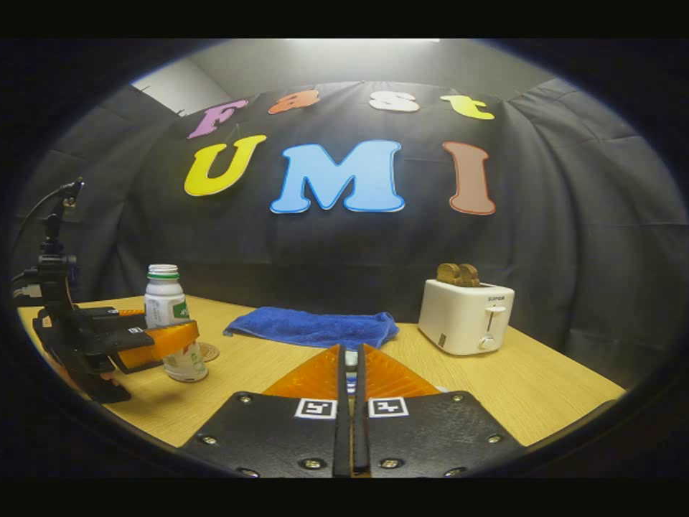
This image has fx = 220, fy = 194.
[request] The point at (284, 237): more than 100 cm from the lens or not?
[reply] No.
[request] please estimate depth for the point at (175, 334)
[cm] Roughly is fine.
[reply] 16 cm.
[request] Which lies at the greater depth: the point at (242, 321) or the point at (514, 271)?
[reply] The point at (514, 271).
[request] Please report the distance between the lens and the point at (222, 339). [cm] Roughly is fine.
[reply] 36 cm.
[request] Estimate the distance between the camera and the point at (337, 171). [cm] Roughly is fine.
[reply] 57 cm.
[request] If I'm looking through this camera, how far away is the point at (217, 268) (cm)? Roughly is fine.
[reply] 63 cm.
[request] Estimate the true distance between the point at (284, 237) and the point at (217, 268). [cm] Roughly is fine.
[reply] 27 cm.
